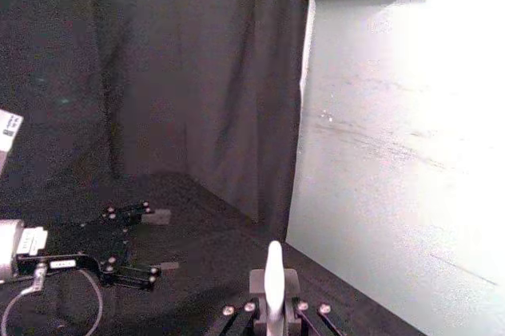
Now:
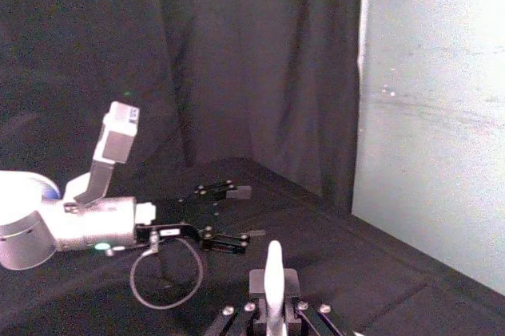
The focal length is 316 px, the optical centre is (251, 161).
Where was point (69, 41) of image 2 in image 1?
out of view
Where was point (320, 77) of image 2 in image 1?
[262, 96]
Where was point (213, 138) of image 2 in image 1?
[144, 149]
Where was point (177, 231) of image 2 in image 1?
[73, 263]
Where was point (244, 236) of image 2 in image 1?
[153, 270]
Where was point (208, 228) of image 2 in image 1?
[112, 260]
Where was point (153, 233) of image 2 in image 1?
[40, 265]
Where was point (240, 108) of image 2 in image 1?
[176, 119]
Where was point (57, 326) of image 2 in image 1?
out of view
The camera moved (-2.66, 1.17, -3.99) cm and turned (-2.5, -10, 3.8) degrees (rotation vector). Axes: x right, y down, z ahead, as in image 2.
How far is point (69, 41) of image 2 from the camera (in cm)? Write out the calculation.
Same point in image 1: out of view, so can't triangulate
Depth ≈ 64.4 cm
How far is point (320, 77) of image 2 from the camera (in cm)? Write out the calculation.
Same point in image 1: (262, 96)
Lens distortion: small
Without the rotation = (262, 96) rotated by (2.5, 10, -3.8) degrees = (314, 77)
Parallax in x = 314 − 320 = -6 px, too small to triangulate
Depth ≈ 86.9 cm
